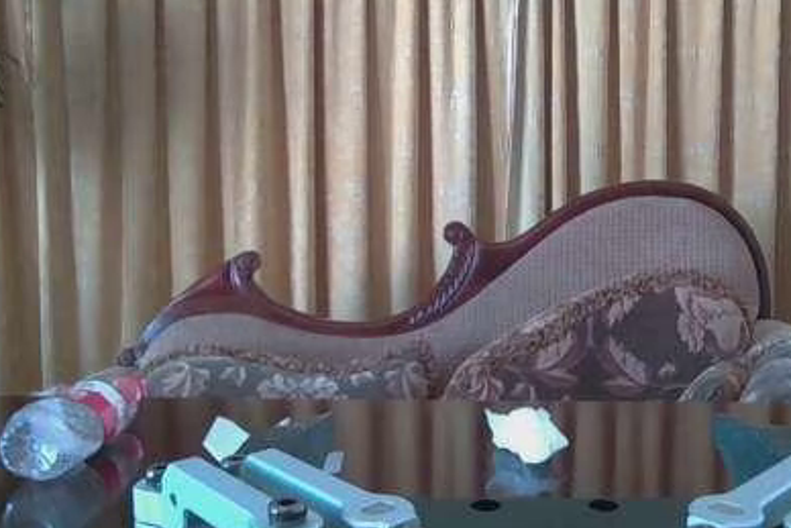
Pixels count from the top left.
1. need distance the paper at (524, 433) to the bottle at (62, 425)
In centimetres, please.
Roughly 39.8 cm.
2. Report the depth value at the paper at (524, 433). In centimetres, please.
Roughly 71.9 cm.
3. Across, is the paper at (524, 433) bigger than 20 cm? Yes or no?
No.
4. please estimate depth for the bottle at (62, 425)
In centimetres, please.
Roughly 67.1 cm.
